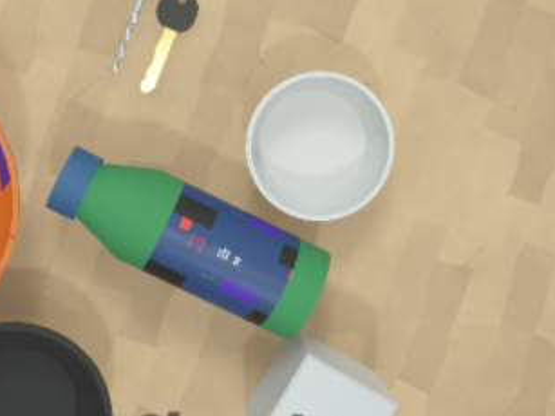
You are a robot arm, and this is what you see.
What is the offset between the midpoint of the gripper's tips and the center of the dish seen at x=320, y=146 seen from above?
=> 2.6 inches
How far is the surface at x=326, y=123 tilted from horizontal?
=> 0 deg
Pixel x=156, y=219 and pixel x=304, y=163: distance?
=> 3.2 inches
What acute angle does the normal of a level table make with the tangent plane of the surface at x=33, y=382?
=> 90 deg
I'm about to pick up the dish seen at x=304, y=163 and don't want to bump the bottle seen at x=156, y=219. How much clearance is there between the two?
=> 0.3 inches
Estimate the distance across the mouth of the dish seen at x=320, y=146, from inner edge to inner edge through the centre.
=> 2.4 inches
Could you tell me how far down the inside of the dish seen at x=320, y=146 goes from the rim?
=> 0.9 inches
